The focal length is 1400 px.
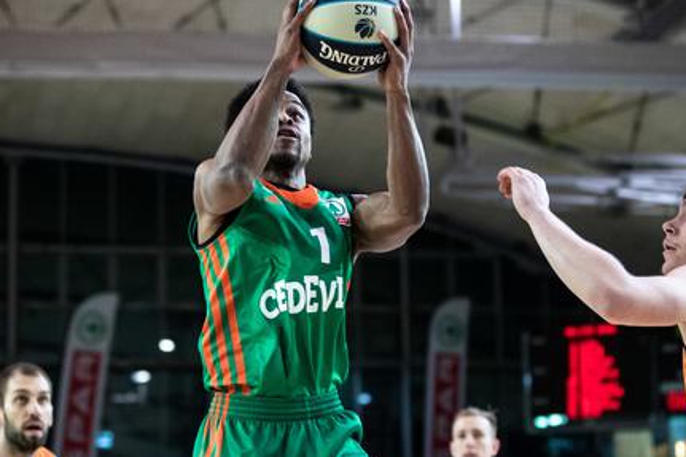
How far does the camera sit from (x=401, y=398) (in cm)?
2608

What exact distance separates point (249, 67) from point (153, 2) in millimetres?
4917

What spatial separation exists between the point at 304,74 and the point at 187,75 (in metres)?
1.94

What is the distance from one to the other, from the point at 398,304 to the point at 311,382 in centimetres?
2251

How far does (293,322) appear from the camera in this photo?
405 cm

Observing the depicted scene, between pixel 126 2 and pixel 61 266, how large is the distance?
847 cm

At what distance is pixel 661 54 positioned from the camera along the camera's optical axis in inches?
540

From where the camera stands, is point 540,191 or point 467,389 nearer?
point 540,191

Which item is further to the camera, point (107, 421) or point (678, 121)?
point (107, 421)

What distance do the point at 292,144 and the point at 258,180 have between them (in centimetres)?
17

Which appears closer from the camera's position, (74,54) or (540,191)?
(540,191)

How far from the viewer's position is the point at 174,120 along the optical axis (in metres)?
23.4

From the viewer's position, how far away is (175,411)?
2507cm

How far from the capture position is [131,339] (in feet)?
83.0

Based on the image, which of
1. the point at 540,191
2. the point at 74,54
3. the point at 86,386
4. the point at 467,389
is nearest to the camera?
the point at 540,191

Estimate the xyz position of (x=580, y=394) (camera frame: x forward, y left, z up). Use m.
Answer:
(16.30, -2.77, -1.94)

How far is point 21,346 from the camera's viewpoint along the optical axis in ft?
81.2

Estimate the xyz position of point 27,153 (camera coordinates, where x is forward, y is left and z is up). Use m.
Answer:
(25.25, 5.68, 1.35)

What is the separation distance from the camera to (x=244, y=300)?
406 cm

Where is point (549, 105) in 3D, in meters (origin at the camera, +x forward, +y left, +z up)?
(19.96, -2.96, 1.75)

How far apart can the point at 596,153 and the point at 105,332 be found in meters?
8.47

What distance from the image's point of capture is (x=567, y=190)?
65.1 feet

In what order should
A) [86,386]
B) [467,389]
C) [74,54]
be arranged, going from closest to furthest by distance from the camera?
1. [74,54]
2. [86,386]
3. [467,389]
